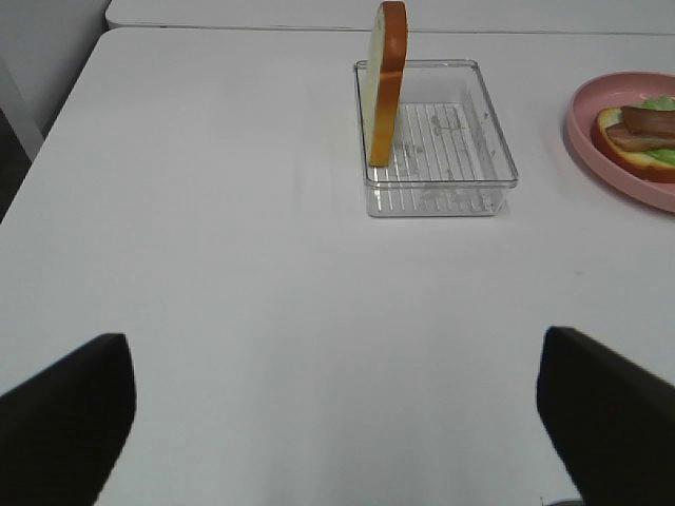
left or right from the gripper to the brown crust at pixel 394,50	right
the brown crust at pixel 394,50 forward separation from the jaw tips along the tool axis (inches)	14.3
